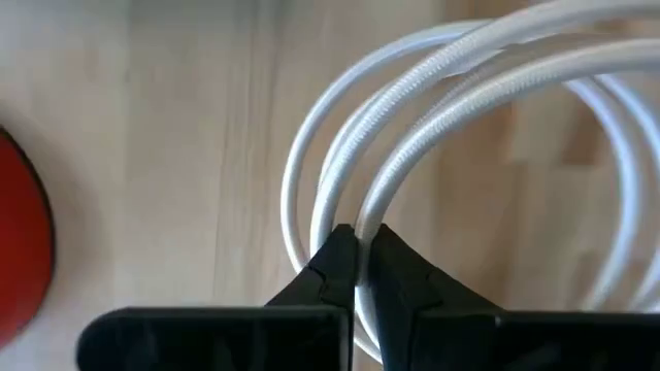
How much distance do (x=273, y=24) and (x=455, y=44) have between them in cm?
9.6

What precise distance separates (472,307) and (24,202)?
0.612 feet

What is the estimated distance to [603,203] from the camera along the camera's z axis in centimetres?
16.0

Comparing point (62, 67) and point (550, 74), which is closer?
point (550, 74)

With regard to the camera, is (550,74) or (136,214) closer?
(550,74)

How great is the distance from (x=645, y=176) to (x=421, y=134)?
5.53 inches

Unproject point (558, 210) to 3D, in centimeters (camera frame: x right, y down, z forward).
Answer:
(10.9, 1.0, 16.0)

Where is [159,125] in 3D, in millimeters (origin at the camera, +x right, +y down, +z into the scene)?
(-81, -30, 156)

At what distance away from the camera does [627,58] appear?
0.08 m

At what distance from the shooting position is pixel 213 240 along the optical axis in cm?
16.2

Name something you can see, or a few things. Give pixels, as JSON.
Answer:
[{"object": "white coiled cable", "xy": [455, 113]}]

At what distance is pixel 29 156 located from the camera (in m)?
0.16

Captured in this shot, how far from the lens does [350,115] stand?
0.15 meters

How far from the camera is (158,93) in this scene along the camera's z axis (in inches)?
6.07

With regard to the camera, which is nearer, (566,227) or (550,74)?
(550,74)

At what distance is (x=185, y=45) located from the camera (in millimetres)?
152

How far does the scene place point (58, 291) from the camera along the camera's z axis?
165 millimetres

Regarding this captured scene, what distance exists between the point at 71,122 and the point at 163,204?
0.187ft
